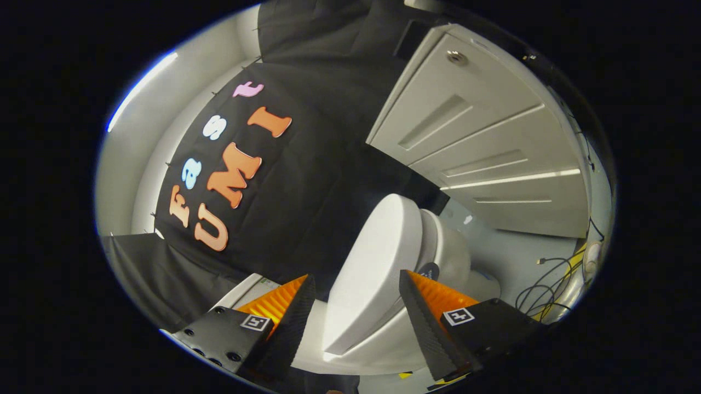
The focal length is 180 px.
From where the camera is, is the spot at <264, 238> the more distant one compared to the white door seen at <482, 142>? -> Yes
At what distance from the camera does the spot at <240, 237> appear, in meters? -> About 1.149 meters.
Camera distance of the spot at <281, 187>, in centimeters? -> I'd say 112.4 centimeters.
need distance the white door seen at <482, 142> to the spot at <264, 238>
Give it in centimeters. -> approx 135.4 centimeters
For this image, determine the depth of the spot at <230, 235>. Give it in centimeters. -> It's roughly 113.5 centimeters from the lens.
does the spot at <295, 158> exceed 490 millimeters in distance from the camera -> Yes
